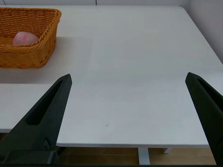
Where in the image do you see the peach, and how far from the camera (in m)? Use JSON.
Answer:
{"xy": [25, 38], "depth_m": 0.411}

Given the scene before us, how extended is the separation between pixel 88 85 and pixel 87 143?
0.459 feet

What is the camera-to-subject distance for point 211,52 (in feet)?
1.446

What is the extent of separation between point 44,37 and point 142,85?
0.264m

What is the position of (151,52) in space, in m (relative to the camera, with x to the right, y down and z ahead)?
(0.119, -0.093, 0.444)

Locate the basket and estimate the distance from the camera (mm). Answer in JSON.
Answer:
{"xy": [9, 50], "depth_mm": 333}

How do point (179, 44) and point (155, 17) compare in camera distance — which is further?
point (155, 17)

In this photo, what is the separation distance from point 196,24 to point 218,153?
0.649m

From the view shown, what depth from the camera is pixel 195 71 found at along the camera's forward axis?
387 mm

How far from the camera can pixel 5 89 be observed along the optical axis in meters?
0.357

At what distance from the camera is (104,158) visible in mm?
844

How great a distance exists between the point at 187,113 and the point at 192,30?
1.192 ft

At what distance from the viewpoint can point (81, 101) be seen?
331 mm

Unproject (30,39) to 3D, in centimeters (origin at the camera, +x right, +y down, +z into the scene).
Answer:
(-22.3, -12.3, 41.8)

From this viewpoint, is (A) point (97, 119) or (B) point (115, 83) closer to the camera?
(A) point (97, 119)

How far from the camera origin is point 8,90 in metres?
0.355

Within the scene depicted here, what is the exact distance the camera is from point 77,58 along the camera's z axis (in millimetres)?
432

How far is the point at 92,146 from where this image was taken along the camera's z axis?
0.269 meters

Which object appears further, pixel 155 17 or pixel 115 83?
pixel 155 17
